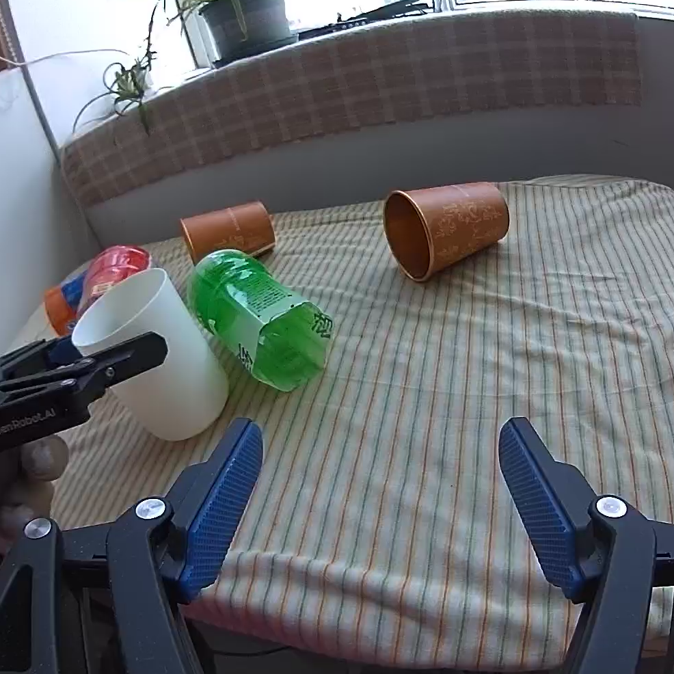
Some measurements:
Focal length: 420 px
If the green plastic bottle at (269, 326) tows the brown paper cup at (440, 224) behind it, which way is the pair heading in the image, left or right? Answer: Left.
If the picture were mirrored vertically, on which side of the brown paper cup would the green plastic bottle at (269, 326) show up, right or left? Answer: Left.
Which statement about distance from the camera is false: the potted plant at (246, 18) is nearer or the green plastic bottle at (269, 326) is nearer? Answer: The potted plant is nearer.
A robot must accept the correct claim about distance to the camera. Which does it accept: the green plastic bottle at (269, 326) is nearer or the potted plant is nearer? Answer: The green plastic bottle is nearer.
